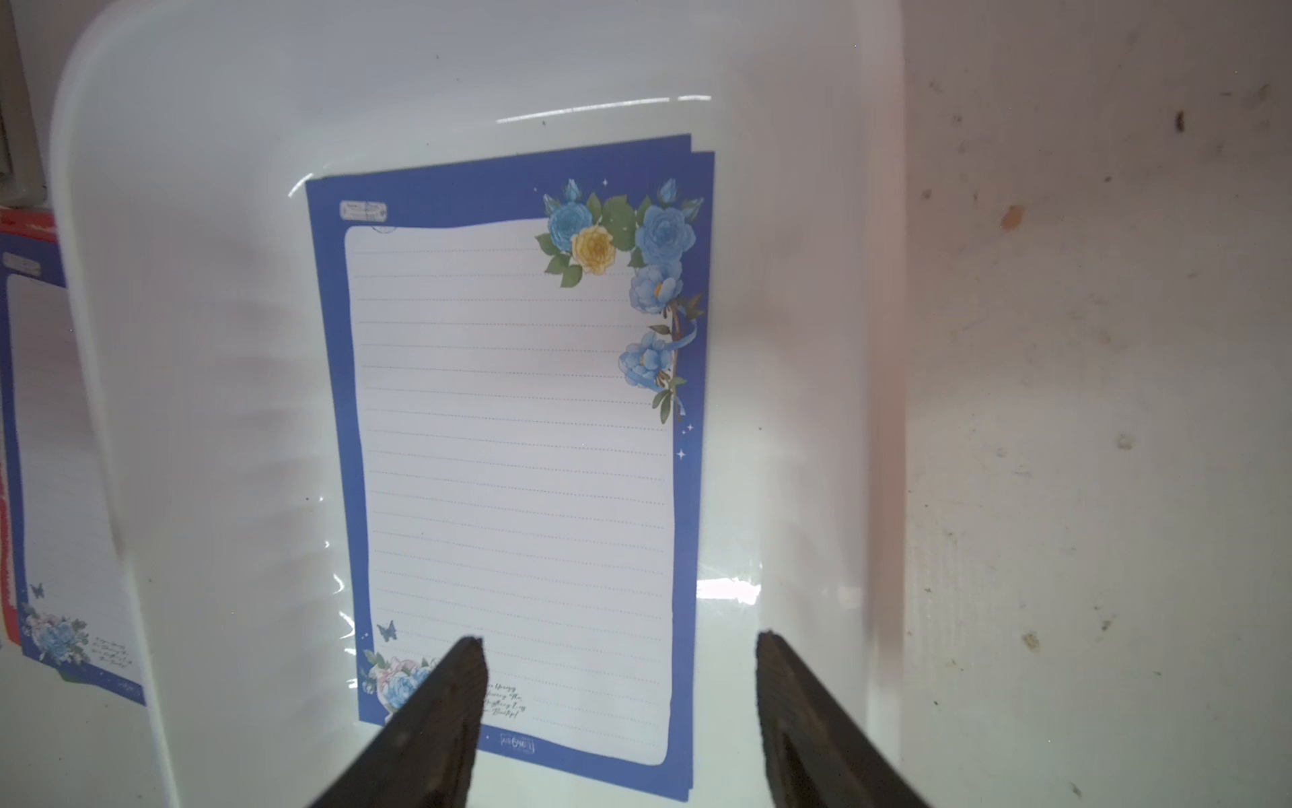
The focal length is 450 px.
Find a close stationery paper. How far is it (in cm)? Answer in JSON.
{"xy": [513, 279], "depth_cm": 18.8}
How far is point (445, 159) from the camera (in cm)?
18.7
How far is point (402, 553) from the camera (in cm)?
22.0
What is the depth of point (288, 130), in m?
0.174
